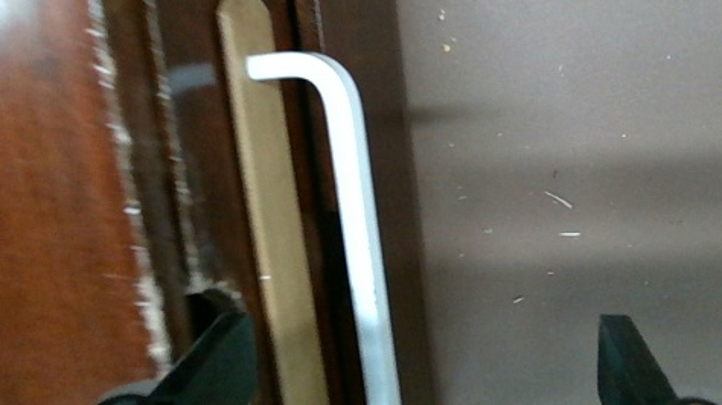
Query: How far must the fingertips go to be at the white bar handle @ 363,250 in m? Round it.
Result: 0.04
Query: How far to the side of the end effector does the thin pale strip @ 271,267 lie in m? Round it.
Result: left 0.04
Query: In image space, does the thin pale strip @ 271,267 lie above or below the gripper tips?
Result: above
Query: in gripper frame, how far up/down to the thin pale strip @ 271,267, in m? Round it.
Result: up 0.02
